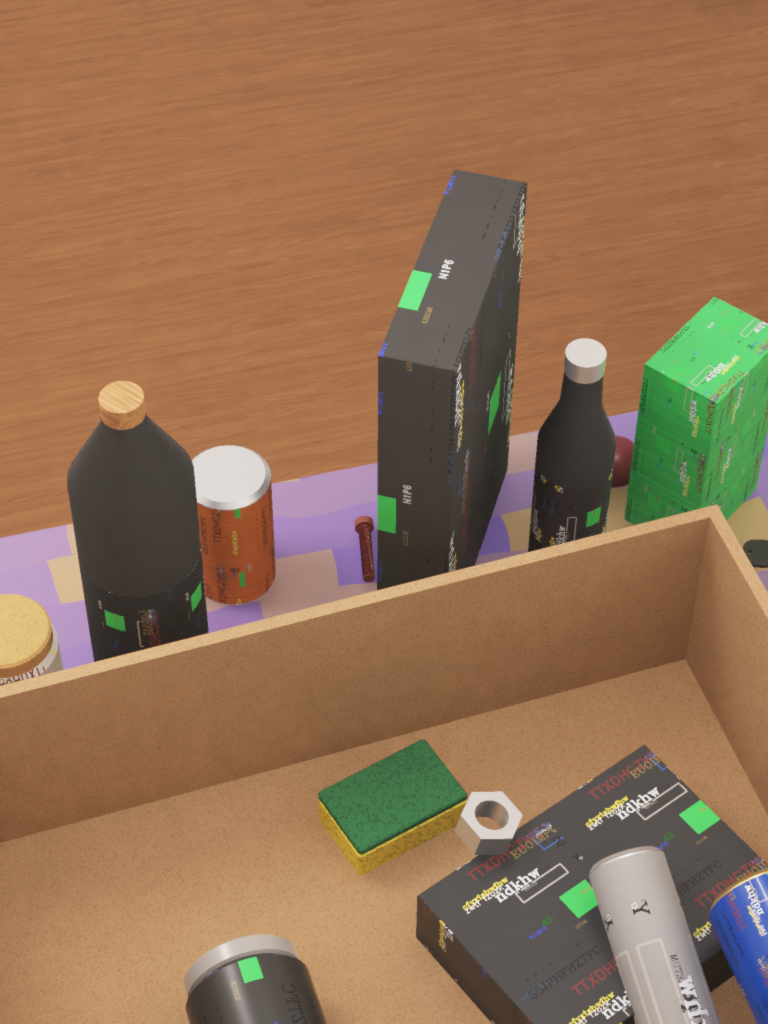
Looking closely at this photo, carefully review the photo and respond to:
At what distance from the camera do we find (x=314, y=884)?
5.182ft

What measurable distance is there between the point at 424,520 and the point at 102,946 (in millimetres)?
379

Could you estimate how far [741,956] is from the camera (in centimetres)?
142.4

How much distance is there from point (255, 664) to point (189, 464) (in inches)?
5.78

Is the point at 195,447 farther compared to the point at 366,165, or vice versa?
the point at 366,165

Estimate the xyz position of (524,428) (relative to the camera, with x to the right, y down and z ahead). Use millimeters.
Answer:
(183, -109, 2884)

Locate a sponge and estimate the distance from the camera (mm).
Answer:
(391, 806), 1583 mm

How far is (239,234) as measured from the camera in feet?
10.269

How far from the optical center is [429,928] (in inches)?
59.83

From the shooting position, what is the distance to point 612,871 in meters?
1.471

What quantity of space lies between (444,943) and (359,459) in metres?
1.387

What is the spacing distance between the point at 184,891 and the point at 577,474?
1.393ft

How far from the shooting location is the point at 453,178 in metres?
1.617

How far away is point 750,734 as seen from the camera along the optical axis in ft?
5.298

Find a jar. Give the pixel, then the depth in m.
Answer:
(252, 984), 1.431 m

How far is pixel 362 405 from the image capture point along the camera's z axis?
2910mm

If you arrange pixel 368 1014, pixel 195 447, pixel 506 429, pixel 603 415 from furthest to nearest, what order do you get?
pixel 195 447
pixel 506 429
pixel 603 415
pixel 368 1014

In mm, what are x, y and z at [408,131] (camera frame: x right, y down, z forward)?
(36, -564, 3283)

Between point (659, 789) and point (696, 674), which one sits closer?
point (659, 789)
